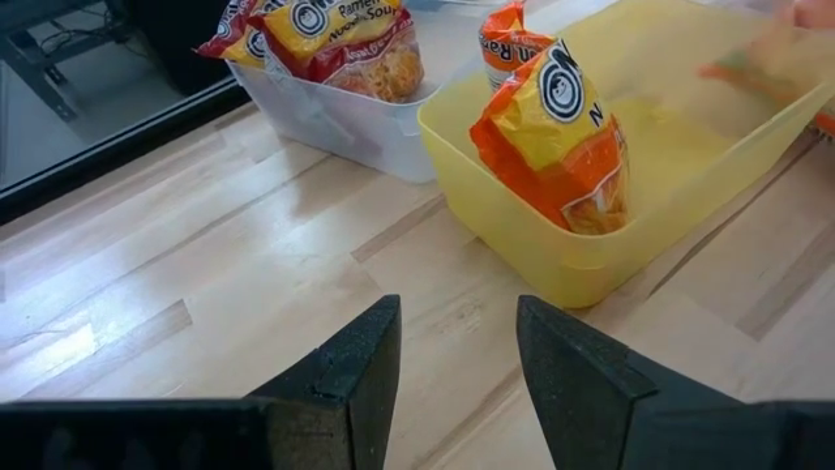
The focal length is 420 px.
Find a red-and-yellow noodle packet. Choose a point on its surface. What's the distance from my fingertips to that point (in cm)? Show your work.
Where the fingertips would meet: pixel (460, 312), depth: about 11.0 cm
Red-and-yellow noodle packet: pixel (546, 136), depth: about 16.8 cm
Forward = object depth - fingertip depth = 16.8 - 11.0 = 5.8 cm
Right of the fingertips: about 3.9 cm
Down from the fingertips: about -6.0 cm
Straight-line distance = sqrt(forward^2 + right^2 + down^2) = sqrt(5.8^2 + 3.9^2 + (-6.0)^2) = 9.2 cm
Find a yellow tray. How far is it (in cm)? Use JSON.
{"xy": [709, 137], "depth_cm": 26.8}
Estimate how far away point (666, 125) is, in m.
0.282
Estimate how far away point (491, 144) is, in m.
0.183
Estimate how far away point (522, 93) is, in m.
0.164
